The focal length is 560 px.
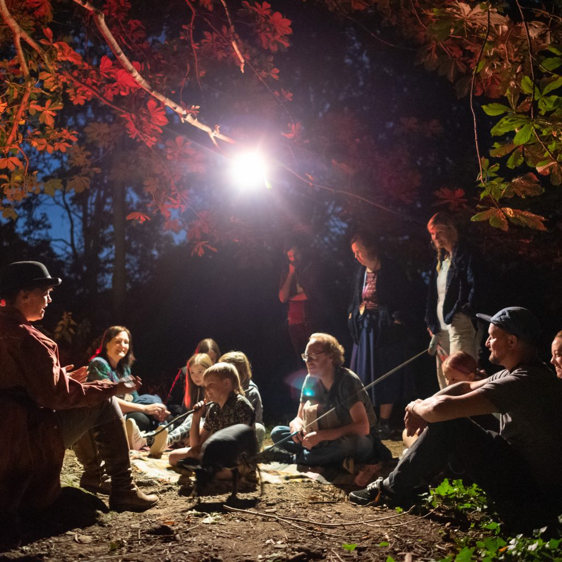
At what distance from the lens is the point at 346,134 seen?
748cm

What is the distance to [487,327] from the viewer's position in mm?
6047

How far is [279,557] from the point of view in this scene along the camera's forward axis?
2.75m

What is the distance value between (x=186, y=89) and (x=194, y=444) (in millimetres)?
6597

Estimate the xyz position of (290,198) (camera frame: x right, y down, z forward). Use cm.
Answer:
(14, -130, 876)

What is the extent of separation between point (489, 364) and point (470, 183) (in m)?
2.30

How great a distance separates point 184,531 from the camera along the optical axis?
311 cm

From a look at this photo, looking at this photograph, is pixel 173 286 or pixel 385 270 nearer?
pixel 385 270

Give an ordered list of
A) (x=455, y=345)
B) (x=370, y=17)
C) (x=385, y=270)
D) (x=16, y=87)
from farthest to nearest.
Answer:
(x=370, y=17), (x=385, y=270), (x=455, y=345), (x=16, y=87)

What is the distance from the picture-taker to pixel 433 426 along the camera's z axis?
3.17 meters

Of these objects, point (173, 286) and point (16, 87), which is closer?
point (16, 87)

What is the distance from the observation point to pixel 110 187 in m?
10.0

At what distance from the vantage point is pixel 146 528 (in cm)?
315

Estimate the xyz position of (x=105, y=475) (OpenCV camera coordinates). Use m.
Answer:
(-1.34, 1.48, 4.24)

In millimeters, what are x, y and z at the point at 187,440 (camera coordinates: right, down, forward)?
(-936, 1601, 5570)

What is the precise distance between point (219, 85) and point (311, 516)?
7.01 metres

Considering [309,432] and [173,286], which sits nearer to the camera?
[309,432]

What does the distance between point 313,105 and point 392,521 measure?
663cm

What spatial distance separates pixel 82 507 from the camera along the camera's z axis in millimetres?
3254

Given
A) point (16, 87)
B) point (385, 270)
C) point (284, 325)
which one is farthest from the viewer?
point (284, 325)

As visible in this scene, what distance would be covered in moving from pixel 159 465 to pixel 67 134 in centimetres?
306

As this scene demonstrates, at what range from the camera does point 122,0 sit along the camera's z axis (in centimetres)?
557

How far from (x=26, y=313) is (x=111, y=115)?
7.22 metres
